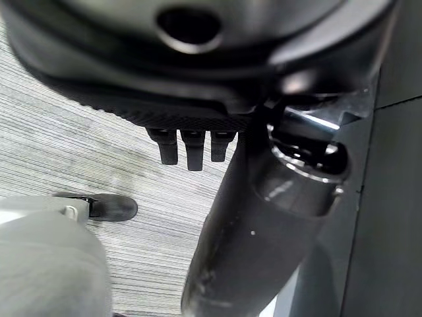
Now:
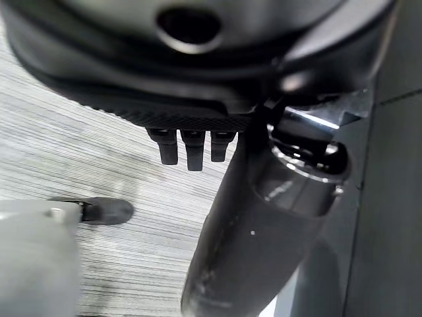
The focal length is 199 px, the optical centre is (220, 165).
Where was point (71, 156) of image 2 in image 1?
[77, 152]
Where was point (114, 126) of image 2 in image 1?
[120, 124]
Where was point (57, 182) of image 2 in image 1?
[62, 178]
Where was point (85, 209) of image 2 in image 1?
[91, 206]
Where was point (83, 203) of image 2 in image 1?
[89, 200]
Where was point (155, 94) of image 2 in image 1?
on the gripper
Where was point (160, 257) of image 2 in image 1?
[162, 254]
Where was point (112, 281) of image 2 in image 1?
[115, 276]
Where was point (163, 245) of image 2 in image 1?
[166, 242]
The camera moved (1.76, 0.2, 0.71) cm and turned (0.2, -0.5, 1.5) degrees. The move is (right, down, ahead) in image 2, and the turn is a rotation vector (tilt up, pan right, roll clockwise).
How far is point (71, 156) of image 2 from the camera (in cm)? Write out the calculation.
Match in image 1: (77, 152)
Lens distortion: small
Corrected for the turn = (77, 152) rotated by (-0.2, 0.5, -1.5) degrees = (79, 156)
Shift in x = 79 - 71 = 8 px, too small to triangulate
Depth ≈ 51.8 cm
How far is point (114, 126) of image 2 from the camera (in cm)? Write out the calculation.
Match in image 1: (120, 124)
Lens distortion: small
Corrected for the turn = (120, 124) rotated by (-0.2, 0.5, -1.5) degrees = (121, 127)
Shift in x = 121 - 114 = 7 px, too small to triangulate
Depth ≈ 56.3 cm
